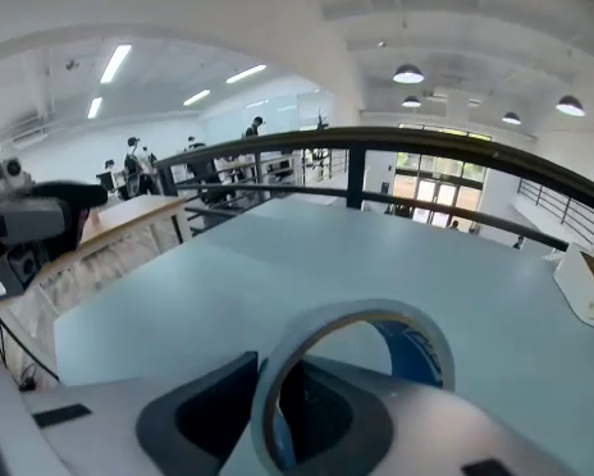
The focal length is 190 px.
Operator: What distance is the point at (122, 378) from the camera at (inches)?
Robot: About 5.9in.
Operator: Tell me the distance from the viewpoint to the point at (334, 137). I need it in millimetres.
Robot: About 639mm.
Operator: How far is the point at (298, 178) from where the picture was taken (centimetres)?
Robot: About 388.9cm.
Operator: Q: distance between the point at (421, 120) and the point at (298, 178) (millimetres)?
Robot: About 4743mm.
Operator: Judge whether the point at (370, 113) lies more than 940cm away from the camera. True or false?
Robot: False.
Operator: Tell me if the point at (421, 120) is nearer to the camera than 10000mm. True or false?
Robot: True.
